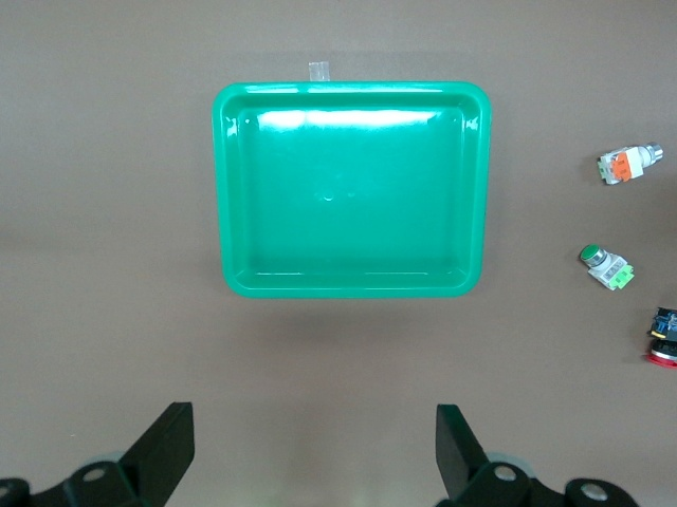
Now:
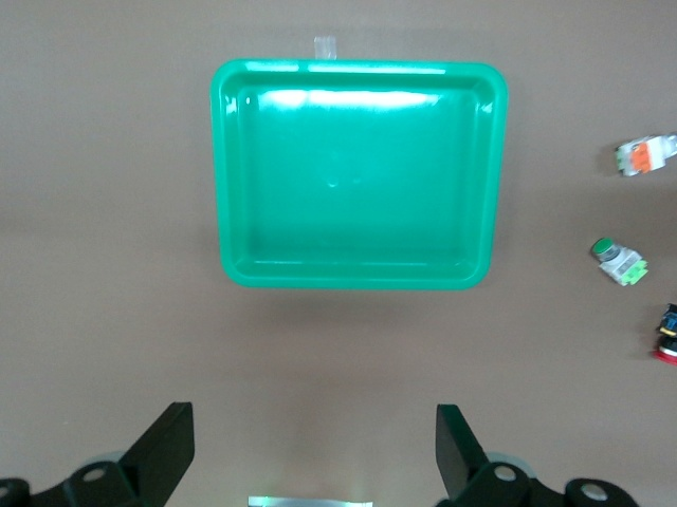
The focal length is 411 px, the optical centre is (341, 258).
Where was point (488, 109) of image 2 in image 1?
[473, 124]
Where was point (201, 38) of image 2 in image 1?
[203, 65]
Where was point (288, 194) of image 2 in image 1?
[286, 209]
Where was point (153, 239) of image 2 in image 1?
[158, 254]
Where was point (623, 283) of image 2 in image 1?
[612, 288]
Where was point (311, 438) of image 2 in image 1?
[313, 449]
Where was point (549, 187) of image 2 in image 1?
[535, 197]
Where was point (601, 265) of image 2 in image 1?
[589, 271]
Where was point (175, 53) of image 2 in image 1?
[179, 79]
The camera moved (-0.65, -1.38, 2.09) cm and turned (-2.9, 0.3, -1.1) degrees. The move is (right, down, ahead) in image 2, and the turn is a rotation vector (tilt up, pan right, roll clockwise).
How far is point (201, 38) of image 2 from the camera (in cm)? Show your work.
Match in image 1: (203, 65)
Lens distortion: small
With the camera's turn undone = (203, 65) rotated by (2.9, -0.3, 1.1) degrees = (201, 36)
Disparity in y = 36 − 38 = -2 px, too small to triangulate
Depth ≈ 46.3 cm
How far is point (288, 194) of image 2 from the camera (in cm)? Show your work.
Match in image 1: (286, 209)
Lens distortion: small
With the camera's turn undone = (286, 209) rotated by (2.9, -0.3, 1.1) degrees = (285, 187)
Disparity in y = 187 − 194 = -7 px, too small to triangulate
Depth ≈ 51.0 cm
